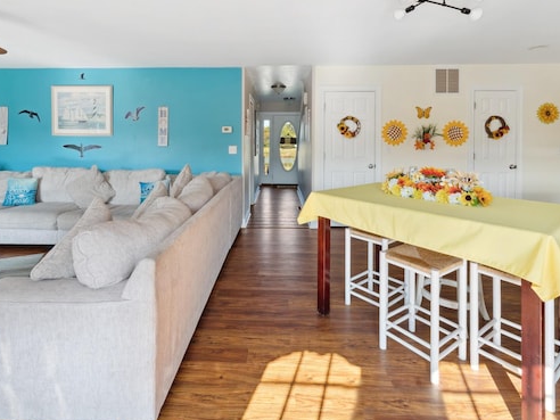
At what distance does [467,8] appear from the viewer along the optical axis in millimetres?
2774

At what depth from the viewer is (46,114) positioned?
198 inches

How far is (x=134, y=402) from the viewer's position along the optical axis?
1321 millimetres

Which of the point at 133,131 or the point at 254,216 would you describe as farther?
the point at 254,216

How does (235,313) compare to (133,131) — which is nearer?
(235,313)

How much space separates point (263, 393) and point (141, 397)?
570 millimetres

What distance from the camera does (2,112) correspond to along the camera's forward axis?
5023 millimetres

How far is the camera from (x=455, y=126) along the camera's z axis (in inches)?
201

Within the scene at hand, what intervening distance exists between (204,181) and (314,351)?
5.36ft

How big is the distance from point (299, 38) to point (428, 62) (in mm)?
2116

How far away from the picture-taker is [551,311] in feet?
4.98

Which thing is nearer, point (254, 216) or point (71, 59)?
point (71, 59)

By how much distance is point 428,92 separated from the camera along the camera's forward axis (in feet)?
16.7

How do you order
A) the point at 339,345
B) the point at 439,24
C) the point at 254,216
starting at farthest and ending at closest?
the point at 254,216 > the point at 439,24 > the point at 339,345

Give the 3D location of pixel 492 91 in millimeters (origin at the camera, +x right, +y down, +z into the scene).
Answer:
(3044, -1701, 5073)

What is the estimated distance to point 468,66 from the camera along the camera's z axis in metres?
5.05

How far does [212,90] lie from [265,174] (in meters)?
5.88

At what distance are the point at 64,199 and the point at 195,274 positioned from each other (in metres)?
3.29

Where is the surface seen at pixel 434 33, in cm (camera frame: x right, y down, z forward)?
(161, -185, 369)

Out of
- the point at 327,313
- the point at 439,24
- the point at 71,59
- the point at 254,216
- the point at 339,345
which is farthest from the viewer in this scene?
the point at 254,216

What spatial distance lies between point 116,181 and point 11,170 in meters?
2.00

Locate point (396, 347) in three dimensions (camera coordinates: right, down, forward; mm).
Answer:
(668, 790, 2038)

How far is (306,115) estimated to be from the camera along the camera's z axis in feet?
22.5
